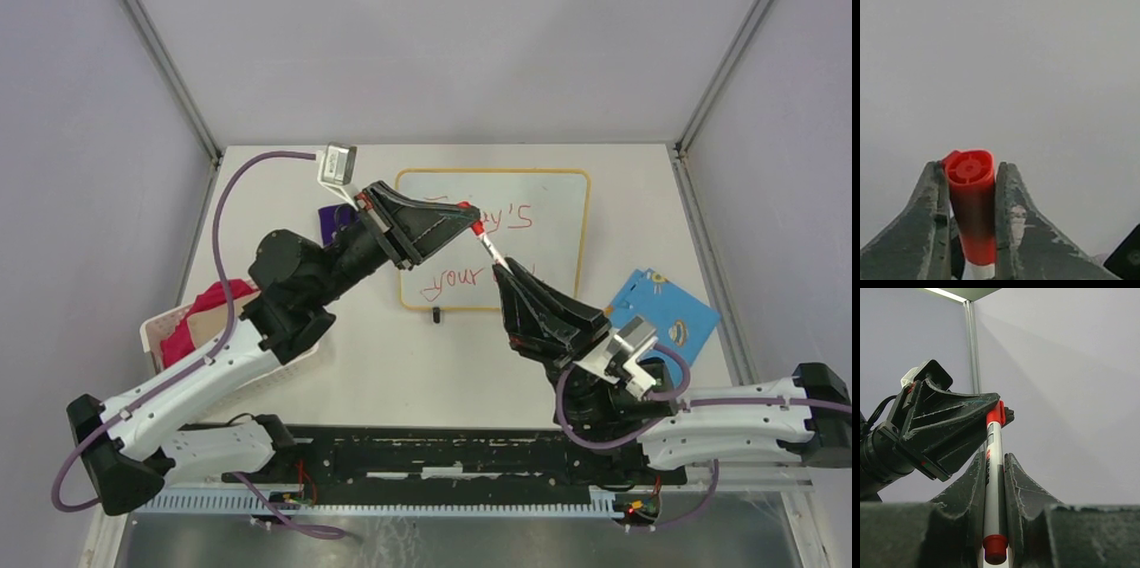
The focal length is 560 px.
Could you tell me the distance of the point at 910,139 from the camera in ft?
2.447

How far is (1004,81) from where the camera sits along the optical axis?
2.408ft

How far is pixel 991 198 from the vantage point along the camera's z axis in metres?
0.115

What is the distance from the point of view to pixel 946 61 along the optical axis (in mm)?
719

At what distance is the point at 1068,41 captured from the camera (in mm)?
726

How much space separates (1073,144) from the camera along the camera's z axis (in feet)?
2.519

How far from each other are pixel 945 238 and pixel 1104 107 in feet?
2.240

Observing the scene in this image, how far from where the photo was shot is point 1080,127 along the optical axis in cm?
76.2

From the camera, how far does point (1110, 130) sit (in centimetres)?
76.6

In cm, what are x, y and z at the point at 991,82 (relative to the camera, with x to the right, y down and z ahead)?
(-1.2, -7.6, 73.3)

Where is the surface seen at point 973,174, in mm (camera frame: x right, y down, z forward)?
(-6, 8, 130)

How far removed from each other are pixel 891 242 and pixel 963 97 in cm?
64.8

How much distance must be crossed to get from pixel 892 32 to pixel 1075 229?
1.229 feet

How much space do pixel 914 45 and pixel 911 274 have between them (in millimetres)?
655

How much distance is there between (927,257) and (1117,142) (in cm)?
70.8

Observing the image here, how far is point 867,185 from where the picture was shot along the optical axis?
2.492ft

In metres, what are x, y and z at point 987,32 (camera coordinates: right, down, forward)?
(-0.016, -0.139, 0.713)
